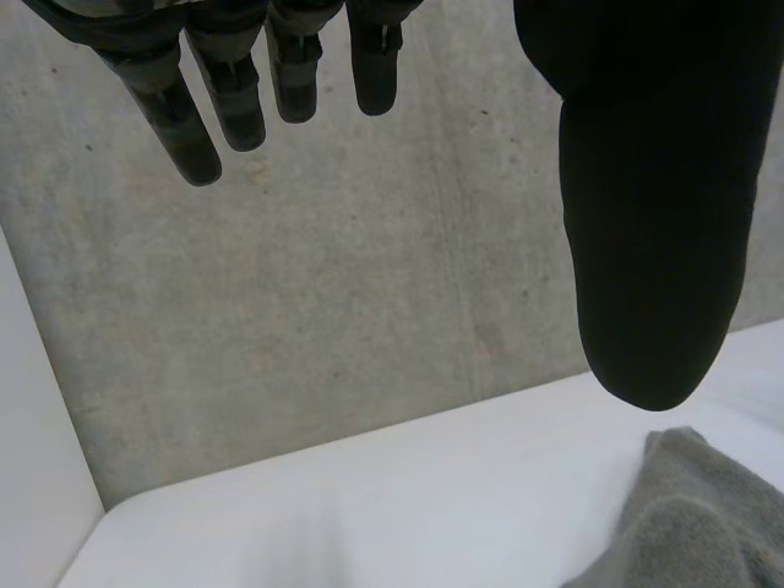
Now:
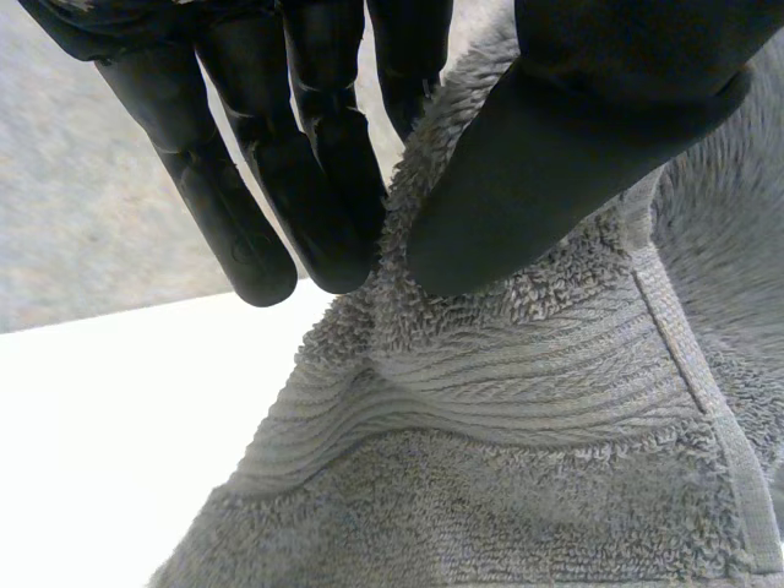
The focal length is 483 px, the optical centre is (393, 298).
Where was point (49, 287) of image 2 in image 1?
[305, 417]
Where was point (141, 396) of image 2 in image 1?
[420, 552]
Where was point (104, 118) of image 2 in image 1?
[345, 276]
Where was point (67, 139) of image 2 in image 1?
[319, 297]
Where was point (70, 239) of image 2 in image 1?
[320, 377]
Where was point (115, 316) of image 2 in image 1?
[355, 439]
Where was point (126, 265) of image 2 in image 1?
[361, 394]
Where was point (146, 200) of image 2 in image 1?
[376, 338]
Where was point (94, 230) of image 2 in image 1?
[337, 368]
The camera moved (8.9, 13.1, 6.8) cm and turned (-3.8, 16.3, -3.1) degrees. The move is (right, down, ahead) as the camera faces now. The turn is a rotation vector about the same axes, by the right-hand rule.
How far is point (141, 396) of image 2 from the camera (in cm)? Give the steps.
Match in image 1: (420, 552)
Lens distortion: small
Corrected for the turn = (420, 552) rotated by (3.8, -16.3, 3.1) degrees = (269, 516)
Shift in x = 269 - 141 = 128 px
Pixels from centre = 269 - 393 = -124 px
Depth = (focal length * move right - pixels from centre * move ahead) / shift = (483 * 8.9 - (-124) * 6.8) / 128 = (4298.7 - (-843.2)) / 128 = 5141.9 / 128 = 40.2 cm
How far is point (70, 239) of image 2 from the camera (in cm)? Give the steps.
Match in image 1: (320, 377)
Lens distortion: small
Corrected for the turn = (320, 377) rotated by (3.8, -16.3, 3.1) degrees = (166, 342)
Shift in y = 342 - 239 = 103 px
Pixels from centre = 342 - 298 = 44 px
Depth = (focal length * move down - pixels from centre * move ahead) / shift = (483 * 13.1 - 44 * 6.8) / 103 = (6327.3 - 299.2) / 103 = 6028.1 / 103 = 58.5 cm
